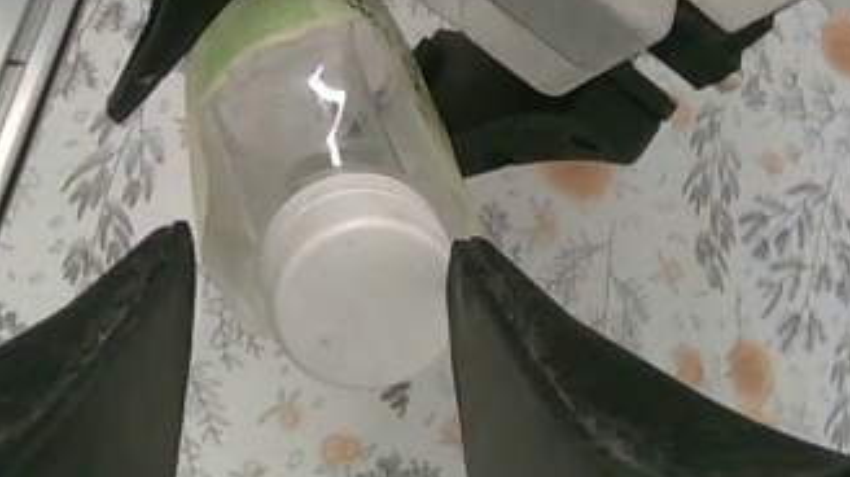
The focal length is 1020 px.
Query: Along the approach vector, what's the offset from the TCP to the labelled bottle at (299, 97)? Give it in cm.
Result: 4.2 centimetres
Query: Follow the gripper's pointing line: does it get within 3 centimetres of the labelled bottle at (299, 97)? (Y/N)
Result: Y
